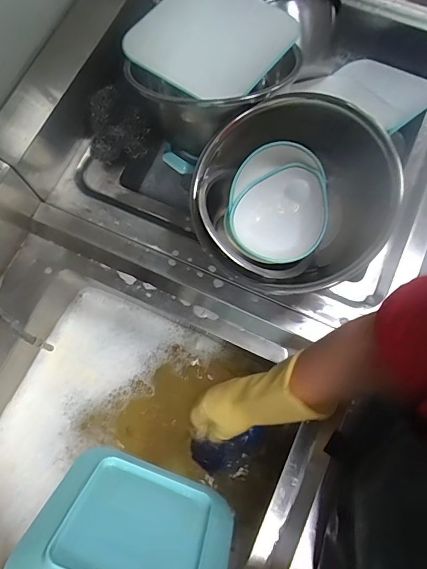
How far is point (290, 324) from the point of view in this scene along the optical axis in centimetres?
58.4

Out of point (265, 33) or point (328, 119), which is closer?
point (328, 119)

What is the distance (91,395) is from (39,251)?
246 mm

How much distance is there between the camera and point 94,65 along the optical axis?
24.67 inches

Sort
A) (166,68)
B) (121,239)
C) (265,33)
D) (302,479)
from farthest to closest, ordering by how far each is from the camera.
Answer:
(166,68)
(265,33)
(121,239)
(302,479)

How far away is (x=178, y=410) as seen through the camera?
663 mm

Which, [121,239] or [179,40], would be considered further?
[179,40]

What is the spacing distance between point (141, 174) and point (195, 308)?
0.430 metres

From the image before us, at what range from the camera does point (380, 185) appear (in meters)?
0.586

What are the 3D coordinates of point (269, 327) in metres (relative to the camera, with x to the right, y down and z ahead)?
(0.080, 0.062, 0.584)

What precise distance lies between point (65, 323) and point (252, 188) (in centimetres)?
39.8

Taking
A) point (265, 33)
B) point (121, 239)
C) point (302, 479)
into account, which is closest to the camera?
point (302, 479)

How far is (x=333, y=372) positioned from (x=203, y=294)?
8.60 inches

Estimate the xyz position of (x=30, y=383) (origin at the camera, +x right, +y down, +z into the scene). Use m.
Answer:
(-0.297, 0.161, 0.666)

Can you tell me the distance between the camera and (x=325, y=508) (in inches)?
19.69

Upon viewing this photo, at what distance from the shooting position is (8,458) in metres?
0.642

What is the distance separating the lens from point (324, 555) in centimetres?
47.8

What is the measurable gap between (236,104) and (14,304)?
430 millimetres

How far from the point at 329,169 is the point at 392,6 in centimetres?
49.5

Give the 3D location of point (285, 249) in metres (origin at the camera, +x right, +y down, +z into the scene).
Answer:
(0.100, -0.049, 0.571)

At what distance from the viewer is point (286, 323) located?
584mm

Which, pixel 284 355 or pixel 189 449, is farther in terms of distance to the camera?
pixel 189 449

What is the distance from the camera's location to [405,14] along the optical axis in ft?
2.787
